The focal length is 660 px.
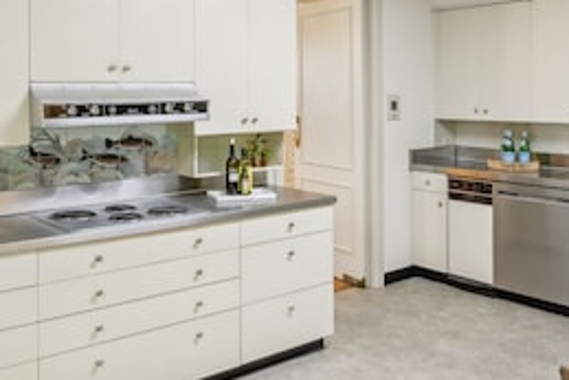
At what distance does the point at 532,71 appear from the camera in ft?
16.5

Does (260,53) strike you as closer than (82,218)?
No

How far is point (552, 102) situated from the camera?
16.3 feet

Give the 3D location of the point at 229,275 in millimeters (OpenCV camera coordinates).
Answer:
(-302, 438, 3521)

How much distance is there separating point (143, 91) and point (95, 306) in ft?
3.57

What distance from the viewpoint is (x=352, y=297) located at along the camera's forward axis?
5085 millimetres

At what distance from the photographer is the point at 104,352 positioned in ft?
9.97

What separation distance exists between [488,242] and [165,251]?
278 cm

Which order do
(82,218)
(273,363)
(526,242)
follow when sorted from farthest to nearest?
1. (526,242)
2. (273,363)
3. (82,218)

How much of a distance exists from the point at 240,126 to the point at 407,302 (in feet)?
6.52

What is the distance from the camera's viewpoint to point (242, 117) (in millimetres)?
3862

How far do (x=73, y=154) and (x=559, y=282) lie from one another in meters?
3.32

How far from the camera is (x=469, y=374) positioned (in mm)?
3796

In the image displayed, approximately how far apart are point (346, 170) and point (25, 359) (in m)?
3.15

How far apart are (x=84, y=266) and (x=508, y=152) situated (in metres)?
3.65

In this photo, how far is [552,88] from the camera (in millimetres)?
4947

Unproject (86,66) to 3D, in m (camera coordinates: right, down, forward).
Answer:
(-0.99, -0.61, 3.15)

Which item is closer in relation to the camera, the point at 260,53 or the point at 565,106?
the point at 260,53

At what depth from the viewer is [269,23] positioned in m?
3.92

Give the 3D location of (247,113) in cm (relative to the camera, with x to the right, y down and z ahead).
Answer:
(-23, -47, 388)

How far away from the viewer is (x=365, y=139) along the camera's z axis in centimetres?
521

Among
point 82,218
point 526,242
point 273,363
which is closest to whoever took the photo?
point 82,218

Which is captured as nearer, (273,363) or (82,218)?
(82,218)
